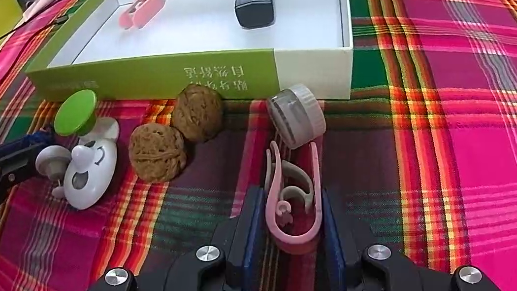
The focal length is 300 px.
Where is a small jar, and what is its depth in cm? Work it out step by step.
Location: (295, 111)
Edge pixels: (283, 89), (310, 141)
Span in pixels = sqrt((310 - 283)^2 + (141 - 89)^2) = 59 px
Physical span: about 2.6 cm
Depth = focal length * physical span / span in pixels = 300 * 2.6 / 59 = 13.2 cm
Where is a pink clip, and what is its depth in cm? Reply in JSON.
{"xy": [149, 2], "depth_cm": 24.3}
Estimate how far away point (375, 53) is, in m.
0.19
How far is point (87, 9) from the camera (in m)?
0.23
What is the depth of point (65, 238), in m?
0.12
